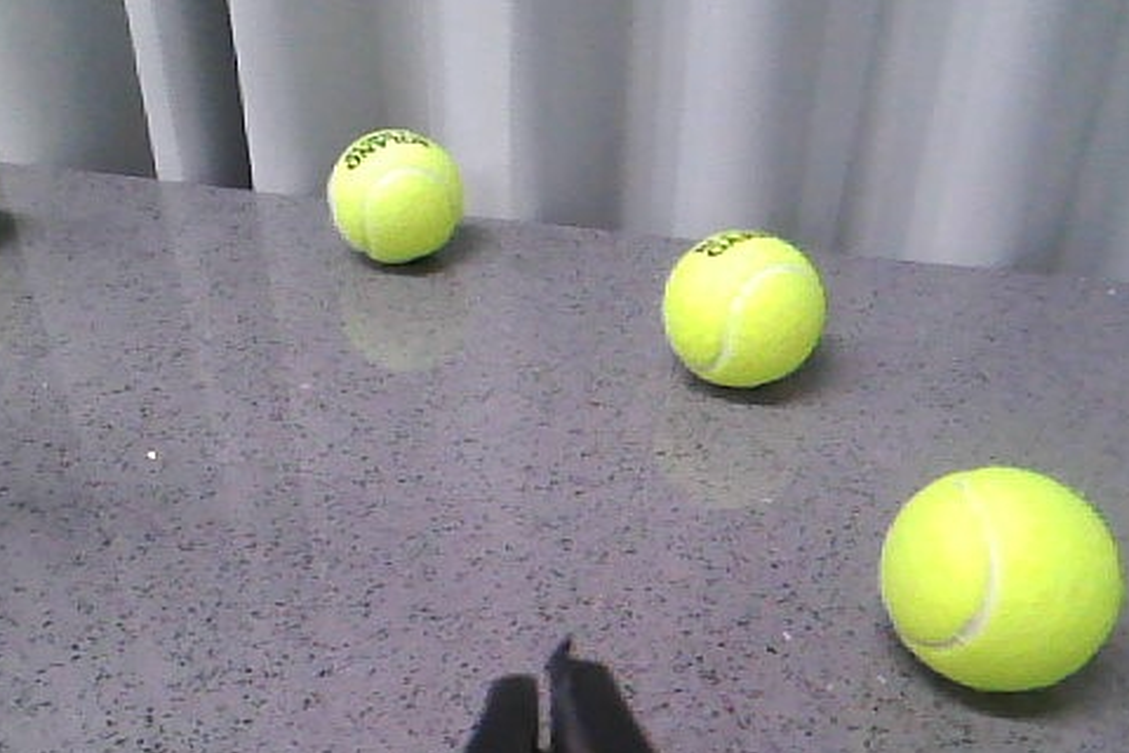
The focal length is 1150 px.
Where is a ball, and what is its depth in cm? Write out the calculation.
Position in the image: (1000, 572)
Edge pixels: (1001, 467), (1001, 690)
Size in the image = 690 - 467 = 223 px
Actual size: about 6.5 cm
Distance = focal length * actual size / size in the image = 1150 * 6.5 / 223 = 33.5 cm
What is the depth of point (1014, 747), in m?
0.332
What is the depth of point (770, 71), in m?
0.586
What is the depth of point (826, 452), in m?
0.459
